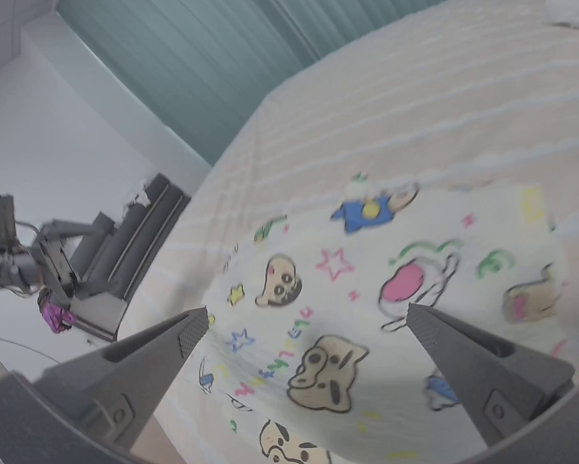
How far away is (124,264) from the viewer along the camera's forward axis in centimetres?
156.0

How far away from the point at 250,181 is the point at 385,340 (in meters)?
0.40

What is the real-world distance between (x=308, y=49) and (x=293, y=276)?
1.52 m

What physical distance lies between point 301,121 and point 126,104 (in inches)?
87.26

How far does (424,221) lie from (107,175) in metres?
2.38

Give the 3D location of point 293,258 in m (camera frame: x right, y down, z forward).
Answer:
(0.003, 0.021, 0.167)

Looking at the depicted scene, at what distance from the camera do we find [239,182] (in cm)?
49.5

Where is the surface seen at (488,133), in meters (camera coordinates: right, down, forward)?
(0.200, -0.093, 0.146)

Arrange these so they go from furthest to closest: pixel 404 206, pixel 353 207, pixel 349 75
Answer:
pixel 349 75 > pixel 353 207 > pixel 404 206

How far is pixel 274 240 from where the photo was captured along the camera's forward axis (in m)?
0.19

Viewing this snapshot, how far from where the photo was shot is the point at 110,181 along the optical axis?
1632 millimetres

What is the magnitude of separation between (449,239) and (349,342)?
9.0 centimetres

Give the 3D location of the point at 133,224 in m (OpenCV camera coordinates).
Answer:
(-1.413, -0.032, 1.681)

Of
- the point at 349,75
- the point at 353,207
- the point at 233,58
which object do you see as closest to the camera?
the point at 353,207

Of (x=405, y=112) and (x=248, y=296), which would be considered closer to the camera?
(x=248, y=296)

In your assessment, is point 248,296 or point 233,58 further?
point 233,58

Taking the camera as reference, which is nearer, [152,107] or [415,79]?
[415,79]

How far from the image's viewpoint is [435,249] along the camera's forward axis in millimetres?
108

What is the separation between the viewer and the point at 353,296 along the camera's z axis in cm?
13.9

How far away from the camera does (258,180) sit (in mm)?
428

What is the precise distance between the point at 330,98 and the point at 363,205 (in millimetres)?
455

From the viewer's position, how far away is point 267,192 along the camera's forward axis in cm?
36.9

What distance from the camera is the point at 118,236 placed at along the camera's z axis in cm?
158.7
